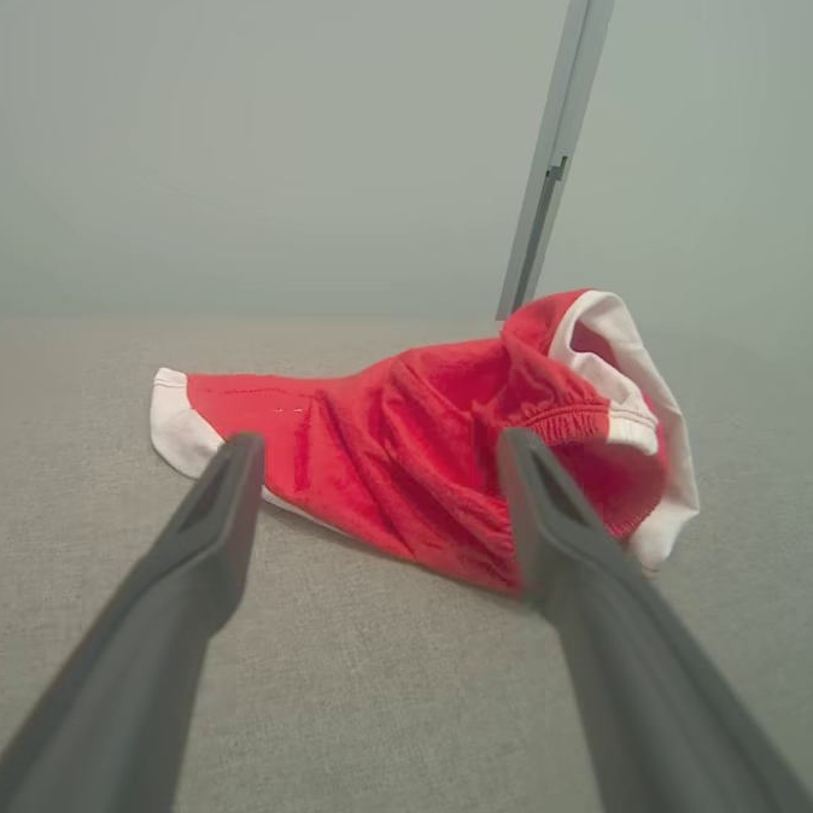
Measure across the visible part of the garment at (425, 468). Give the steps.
Actual size ≈ 11.8 cm
Edge pixels: (403, 351), (446, 577)
Size in pixels = sqrt((446 - 403)^2 + (577 - 351)^2) = 230 px
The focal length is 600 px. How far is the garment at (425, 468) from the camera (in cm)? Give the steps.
Depth = focal length * actual size / size in pixels = 600 * 11.8 / 230 = 30.8 cm
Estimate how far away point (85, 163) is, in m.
0.678
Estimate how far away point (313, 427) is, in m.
0.308
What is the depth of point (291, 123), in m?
0.728
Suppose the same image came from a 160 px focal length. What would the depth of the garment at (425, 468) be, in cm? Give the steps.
Depth = focal length * actual size / size in pixels = 160 * 11.8 / 230 = 8.2 cm
